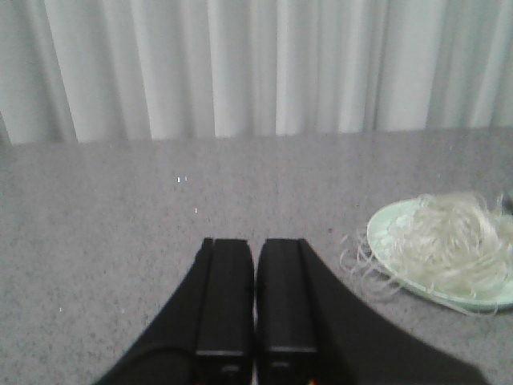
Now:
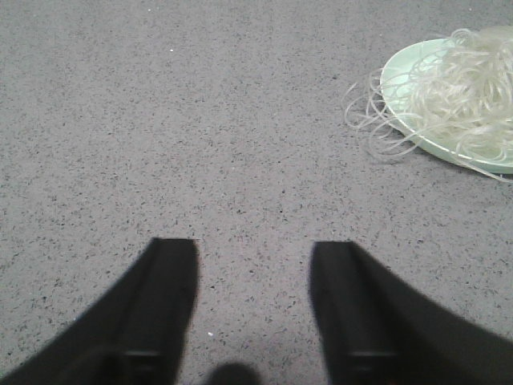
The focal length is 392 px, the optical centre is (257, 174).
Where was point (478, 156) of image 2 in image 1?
[453, 295]
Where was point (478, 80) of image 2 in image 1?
[442, 234]
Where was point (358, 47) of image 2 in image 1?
[348, 206]
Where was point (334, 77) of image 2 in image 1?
[329, 230]
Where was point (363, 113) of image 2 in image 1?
[355, 259]
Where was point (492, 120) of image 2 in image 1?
[457, 266]
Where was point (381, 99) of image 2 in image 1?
[368, 248]
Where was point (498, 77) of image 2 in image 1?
[456, 232]
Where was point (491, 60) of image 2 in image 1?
[449, 219]
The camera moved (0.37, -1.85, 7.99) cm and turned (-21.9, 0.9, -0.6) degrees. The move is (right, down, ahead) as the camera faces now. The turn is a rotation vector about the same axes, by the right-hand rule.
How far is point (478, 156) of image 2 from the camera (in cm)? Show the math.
Same point in image 1: (453, 295)
Lens distortion: small
Corrected for the turn = (453, 295) rotated by (21.9, -0.9, 0.6) degrees = (437, 143)
Parallax in x = 437 - 478 = -41 px
Pixels from centre = 437 - 257 = 180 px
Depth = (focal length · move right - pixels from centre · move ahead) / parallax = (392 · 0.37 - 180 · 7.99) / (-41) = (145.04 - 1438.2) / (-41) = -1293.16 / (-41) = 31.5 cm
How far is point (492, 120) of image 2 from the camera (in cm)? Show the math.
Same point in image 1: (457, 266)
Lens distortion: small
Corrected for the turn = (457, 266) rotated by (21.9, -0.9, 0.6) degrees = (446, 116)
Parallax in x = 446 - 492 = -46 px
Pixels from centre = 446 - 257 = 189 px
Depth = (focal length · move right - pixels from centre · move ahead) / parallax = (392 · 0.37 - 189 · 7.99) / (-46) = (145.04 - 1510.11) / (-46) = -1365.07 / (-46) = 29.7 cm
